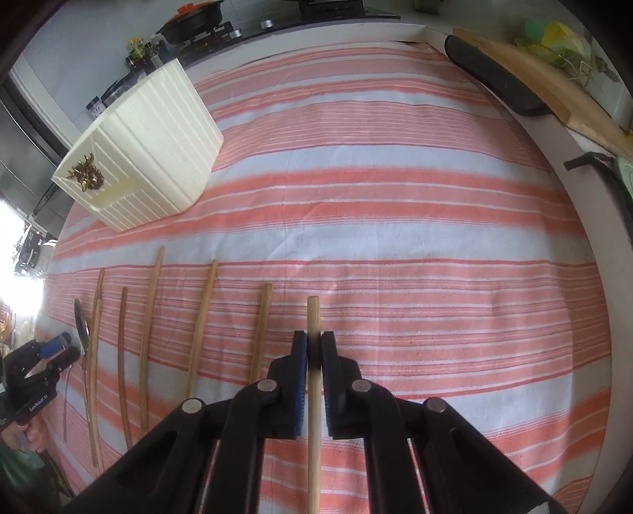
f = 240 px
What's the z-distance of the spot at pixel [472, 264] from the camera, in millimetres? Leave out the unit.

131

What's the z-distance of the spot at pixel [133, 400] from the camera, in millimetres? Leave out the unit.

143

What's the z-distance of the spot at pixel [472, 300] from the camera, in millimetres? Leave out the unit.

123

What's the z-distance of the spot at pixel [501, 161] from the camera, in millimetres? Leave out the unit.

155

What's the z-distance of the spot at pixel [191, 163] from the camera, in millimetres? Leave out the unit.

188

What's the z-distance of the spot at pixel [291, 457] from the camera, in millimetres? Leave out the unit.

111

